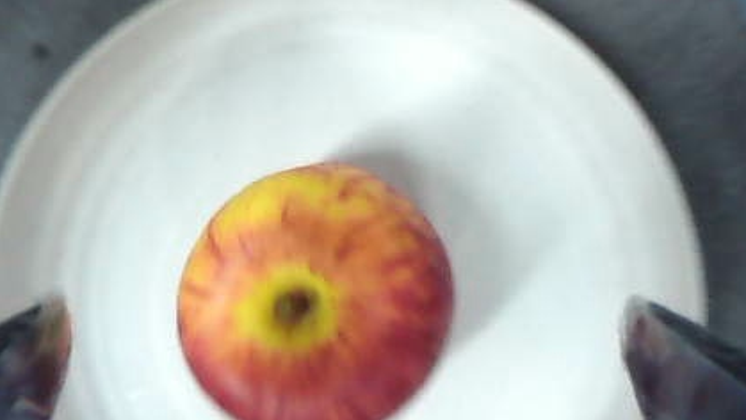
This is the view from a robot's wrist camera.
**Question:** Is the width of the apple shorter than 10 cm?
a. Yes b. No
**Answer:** a. Yes

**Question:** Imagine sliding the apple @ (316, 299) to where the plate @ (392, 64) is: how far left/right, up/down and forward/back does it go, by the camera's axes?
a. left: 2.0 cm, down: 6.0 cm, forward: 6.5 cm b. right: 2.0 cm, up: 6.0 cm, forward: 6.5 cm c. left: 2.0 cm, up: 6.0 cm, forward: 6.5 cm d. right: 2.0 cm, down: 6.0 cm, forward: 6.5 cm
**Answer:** b. right: 2.0 cm, up: 6.0 cm, forward: 6.5 cm

